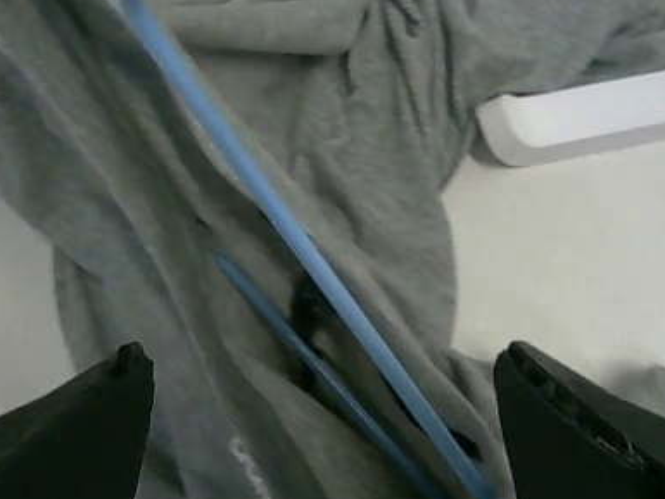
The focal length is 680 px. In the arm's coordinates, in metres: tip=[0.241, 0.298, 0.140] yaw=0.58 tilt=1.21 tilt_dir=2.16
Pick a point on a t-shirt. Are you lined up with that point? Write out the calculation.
T-shirt: pixel (341, 7)
Going straight down, the gripper lands at: (328, 436)
Error right in the picture: about 0.007 m
Error up in the picture: about 0.194 m
Picture right, in the arm's axes = (cos(yaw), sin(yaw)) = (cos(0.58), sin(0.58)) = (0.836, 0.548)
Picture up, in the arm's axes = (-sin(yaw), cos(yaw)) = (-0.548, 0.836)
Move = error right * picture right + error up * picture up = 0.007 * (0.836, 0.548) + 0.194 * (-0.548, 0.836) = (-0.100, 0.166) m
Target = tip + move = (0.241, 0.298) + (-0.100, 0.166) = (0.141, 0.464) m
Distance to move = sqrt((-0.100)^2 + 0.166^2) = 0.194 m
Lined up (within 0.02 m)? 0.194 >= 0.02, so no
